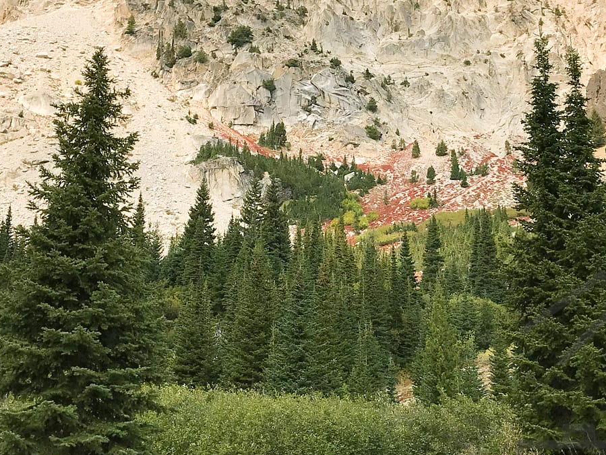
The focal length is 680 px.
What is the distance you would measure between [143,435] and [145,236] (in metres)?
48.8

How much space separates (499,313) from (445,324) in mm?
25147

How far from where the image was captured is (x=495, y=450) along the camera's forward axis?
66.3 ft

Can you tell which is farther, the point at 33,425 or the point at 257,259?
the point at 257,259

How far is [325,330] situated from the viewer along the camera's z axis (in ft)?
152

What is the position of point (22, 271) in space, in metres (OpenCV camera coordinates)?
(-6.94, 1.07, 17.09)

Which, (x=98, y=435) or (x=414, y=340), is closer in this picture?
(x=98, y=435)

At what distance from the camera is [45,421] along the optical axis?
16172mm

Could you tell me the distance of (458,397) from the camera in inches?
1408

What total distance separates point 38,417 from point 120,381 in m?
1.94

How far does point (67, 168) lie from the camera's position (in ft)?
58.8

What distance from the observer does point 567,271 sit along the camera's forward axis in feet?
62.8

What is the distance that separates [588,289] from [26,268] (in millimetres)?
14696

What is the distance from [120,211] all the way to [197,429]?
14.0 m

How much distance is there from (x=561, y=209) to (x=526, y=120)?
3.34 metres

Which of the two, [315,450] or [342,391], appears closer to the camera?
[315,450]

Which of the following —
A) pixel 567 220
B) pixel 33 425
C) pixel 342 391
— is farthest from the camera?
pixel 342 391

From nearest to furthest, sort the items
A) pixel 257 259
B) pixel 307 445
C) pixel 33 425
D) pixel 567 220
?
pixel 33 425
pixel 567 220
pixel 307 445
pixel 257 259

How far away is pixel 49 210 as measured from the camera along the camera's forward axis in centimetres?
1762

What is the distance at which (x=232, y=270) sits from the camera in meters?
61.6

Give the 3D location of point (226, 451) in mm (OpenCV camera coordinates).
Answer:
(-3133, 9236, 28831)

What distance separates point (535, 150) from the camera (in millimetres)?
21051

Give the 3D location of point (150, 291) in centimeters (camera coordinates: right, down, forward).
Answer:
(-398, 166, 1802)
